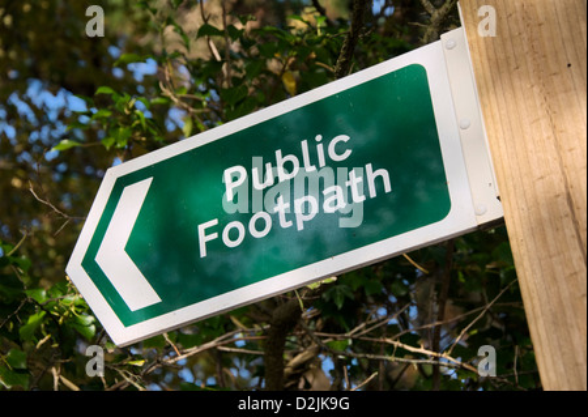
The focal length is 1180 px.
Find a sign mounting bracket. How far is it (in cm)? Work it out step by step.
Pixel: (472, 127)
Endpoints: (454, 30), (490, 221)
Apparent size = sqrt((490 - 454)^2 + (221 - 30)^2) = 194 px
True size: about 18.5 cm
Depth = focal length * true size / apparent size = 1180 * 18.5 / 194 = 112.5 cm
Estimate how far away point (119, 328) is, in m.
1.275
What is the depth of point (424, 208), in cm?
115.1
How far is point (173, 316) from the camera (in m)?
1.239
